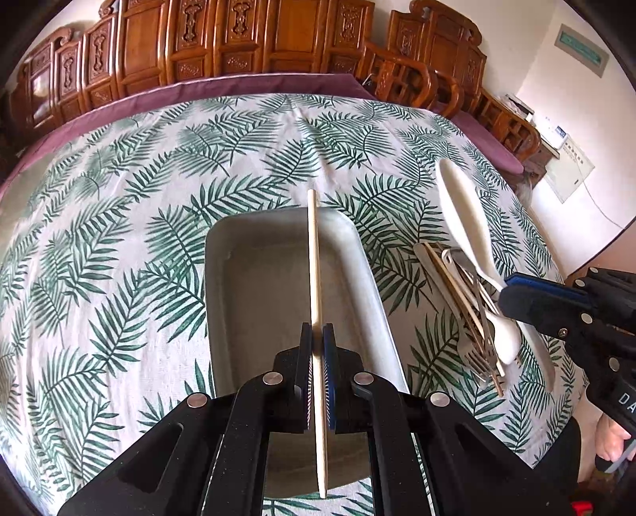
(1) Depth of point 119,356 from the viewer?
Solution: Looks like 158 millimeters.
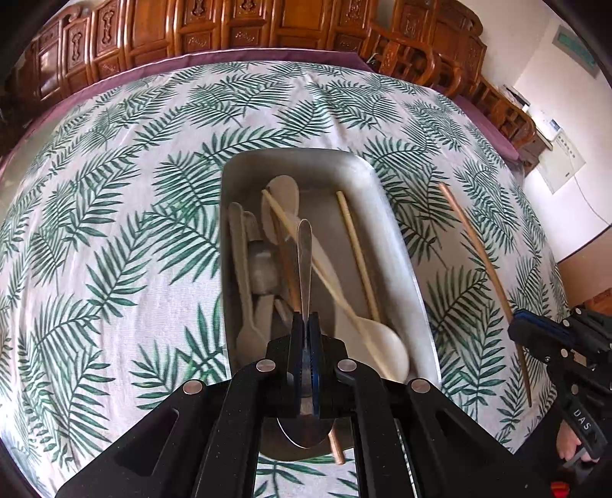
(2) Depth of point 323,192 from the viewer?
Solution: Looks like 218 millimeters.
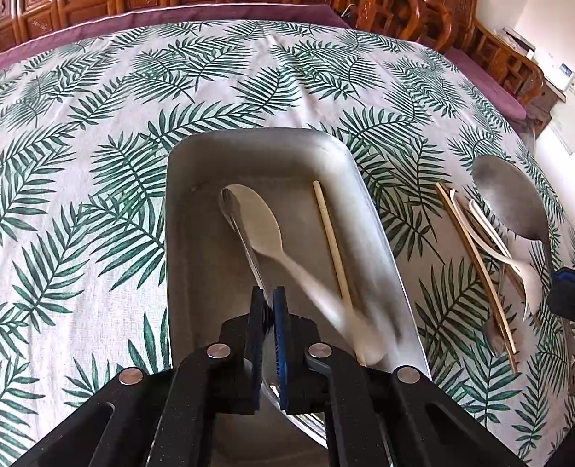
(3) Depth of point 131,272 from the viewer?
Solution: Looks like 172 millimeters.
